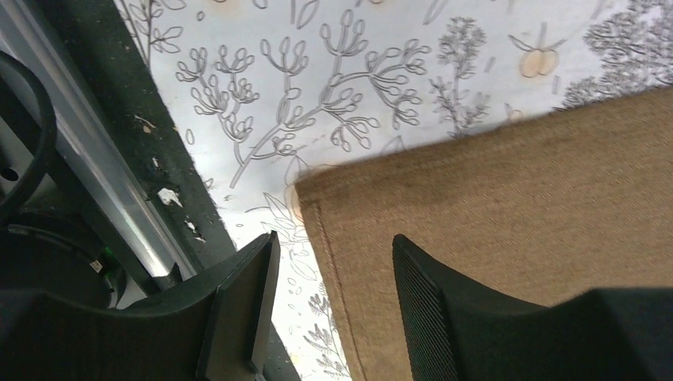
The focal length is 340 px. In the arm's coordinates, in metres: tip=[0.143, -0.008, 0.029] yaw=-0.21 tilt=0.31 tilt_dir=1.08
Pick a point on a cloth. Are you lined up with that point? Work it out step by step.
Cloth: pixel (516, 207)
Going straight down, the gripper lands at: (329, 207)
Error right in the picture ≈ 0.097 m
Error up in the picture ≈ -0.005 m
Picture right, in the arm's axes = (cos(yaw), sin(yaw)) = (cos(-0.21), sin(-0.21)) = (0.978, -0.208)
Picture up, in the arm's axes = (-sin(yaw), cos(yaw)) = (0.208, 0.978)
Move = error right × picture right + error up × picture up = 0.097 × (0.978, -0.208) + (-0.005) × (0.208, 0.978) = (0.094, -0.025) m
New position = tip + move = (0.143, -0.008) + (0.094, -0.025) = (0.237, -0.033) m
Length of the move = √(0.094² + (-0.025)²) = 0.097 m
Lined up (within 0.02 m)? 0.097 ≥ 0.02, so no
